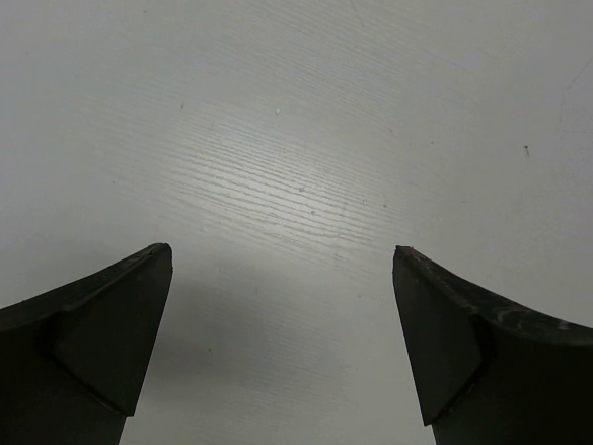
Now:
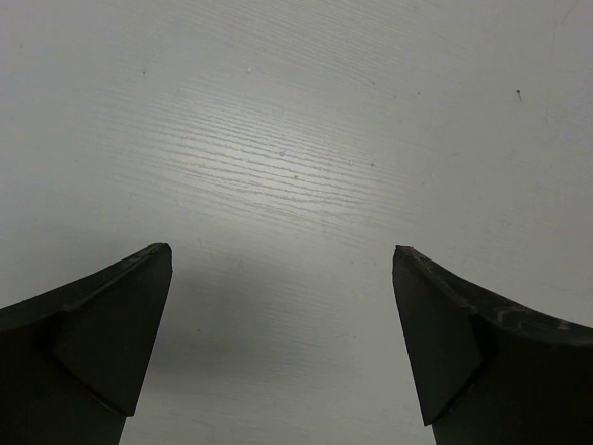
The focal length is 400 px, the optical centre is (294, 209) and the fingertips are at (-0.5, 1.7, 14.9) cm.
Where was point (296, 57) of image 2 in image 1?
[321, 102]
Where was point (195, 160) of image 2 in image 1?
[221, 190]
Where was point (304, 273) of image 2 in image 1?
[313, 303]
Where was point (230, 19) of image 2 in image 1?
[263, 65]
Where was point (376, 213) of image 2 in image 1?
[386, 251]
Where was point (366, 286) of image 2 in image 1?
[371, 320]
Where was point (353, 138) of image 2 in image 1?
[368, 180]
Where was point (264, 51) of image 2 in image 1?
[292, 95]
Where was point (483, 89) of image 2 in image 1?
[492, 143]
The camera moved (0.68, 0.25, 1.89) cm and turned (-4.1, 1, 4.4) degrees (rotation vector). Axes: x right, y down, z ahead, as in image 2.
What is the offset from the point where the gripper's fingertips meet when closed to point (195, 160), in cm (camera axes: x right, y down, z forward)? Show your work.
In image 1: (221, 190)
Lens distortion: small
Corrected for the turn = (221, 190) rotated by (4.1, -1, -4.4) degrees = (211, 167)
Disparity in x = 211 - 195 = 16 px
Pixels from centre = 211 - 294 = -83 px
Depth = (focal length * move right - pixels from centre * move ahead) / disparity = (400 * 0.68 - (-83) * 1.89) / 16 = (272 - (-156.87)) / 16 = 428.87 / 16 = 26.8 cm
Right of the camera = (x - centre x) * depth / focal length = (195 - 294) * 26.8 / 400 = -6.6 cm
Down from the camera = (y - centre y) * depth / focal length = (160 - 209) * 26.8 / 400 = -3.3 cm
Offset = (right, down, depth) - fingertips = (-6.6, -3.3, 26.8) - (-0.5, 1.7, 14.9) = (-6.1, -5.0, 11.9) cm
Between the fingers? no
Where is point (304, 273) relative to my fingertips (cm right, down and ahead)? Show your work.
In image 1: (313, 303)
Lens distortion: small
Corrected for the turn = (313, 303) rotated by (4.1, -1, -4.4) degrees = (312, 272)
Disparity in x = 312 - 304 = 8 px, too small to triangulate
Depth by eye ≈ 28.3 cm
Right of the camera = (x - centre x) * depth / focal length = (304 - 294) * 28.3 / 400 = 0.7 cm
Down from the camera = (y - centre y) * depth / focal length = (273 - 209) * 28.3 / 400 = 4.5 cm
Offset = (right, down, depth) - fingertips = (0.7, 4.5, 28.3) - (-0.5, 1.7, 14.9) = (1.2, 2.8, 13.4) cm
Between the fingers? no
